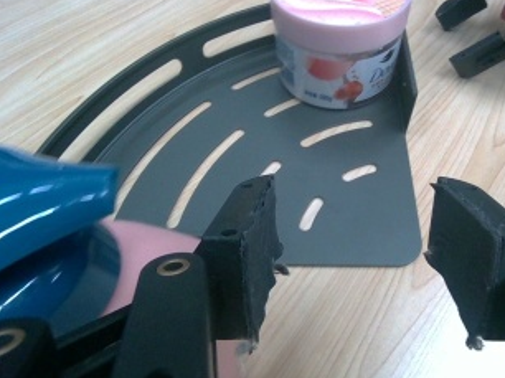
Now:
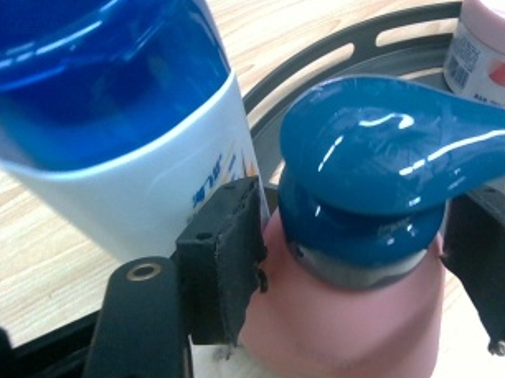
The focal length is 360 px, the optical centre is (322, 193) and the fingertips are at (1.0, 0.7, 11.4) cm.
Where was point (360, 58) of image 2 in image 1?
[193, 72]
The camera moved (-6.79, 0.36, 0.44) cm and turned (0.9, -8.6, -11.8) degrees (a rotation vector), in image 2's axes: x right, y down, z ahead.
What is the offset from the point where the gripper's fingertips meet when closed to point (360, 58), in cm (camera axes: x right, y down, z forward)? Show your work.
Match in image 1: (193, 72)
Lens distortion: small
With the camera's turn undone = (193, 72) rotated by (-0.9, 8.6, 11.8) degrees = (277, 65)
Shift in x = 277 - 360 = -83 px
Pixels from centre = 277 - 322 = -45 px
Depth = (focal length * move right - pixels from centre * move ahead) / shift = (360 * (-6.79) - (-45) * 0.44) / (-83) = (-2444.4 - (-19.8)) / (-83) = -2424.6 / (-83) = 29.2 cm
Right of the camera = (x - centre x) * depth / focal length = (360 - 322) * 29.2 / 360 = 3.1 cm
Down from the camera = (y - centre y) * depth / focal length = (58 - 193) * 29.2 / 360 = -10.9 cm
From the fingertips = (right, down, depth) - fingertips = (3.1, -10.9, 29.2) - (1.0, 0.7, 11.4) = (2.1, -11.6, 17.8) cm
Between the fingers? no
